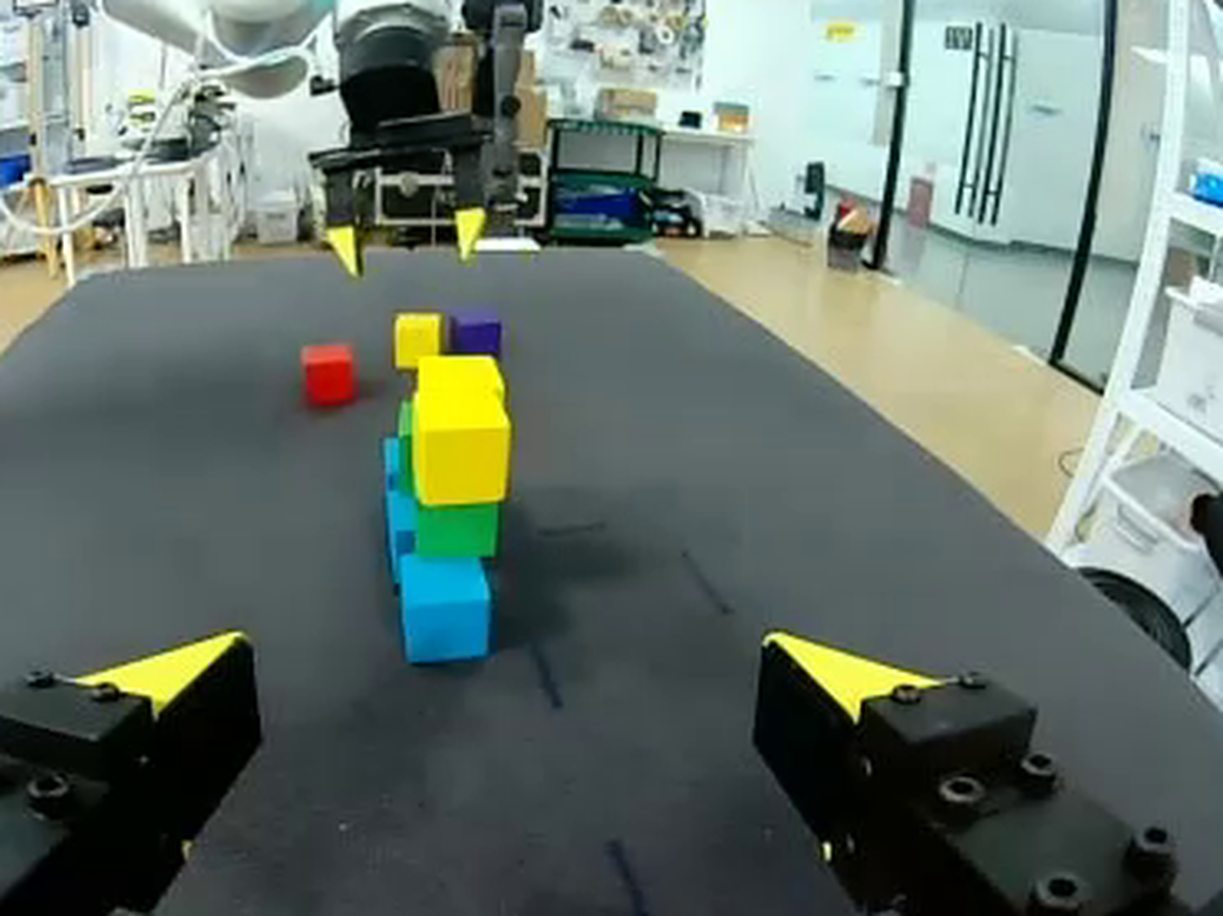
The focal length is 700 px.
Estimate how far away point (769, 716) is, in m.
0.099
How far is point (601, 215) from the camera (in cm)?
412.6
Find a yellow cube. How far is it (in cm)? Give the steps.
Pixel: (463, 426)
Opposite edges: (461, 387), (461, 505)
Size in the image = 505 − 387 = 118 px
Physical size ≈ 4.1 cm
Distance from the camera = focal length × physical size / size in the image = 700 × 4.1 / 118 = 24.3 cm
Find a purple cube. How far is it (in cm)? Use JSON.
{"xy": [469, 327], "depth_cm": 49.4}
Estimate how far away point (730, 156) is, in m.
4.636
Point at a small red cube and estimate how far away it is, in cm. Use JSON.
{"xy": [331, 367], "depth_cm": 42.1}
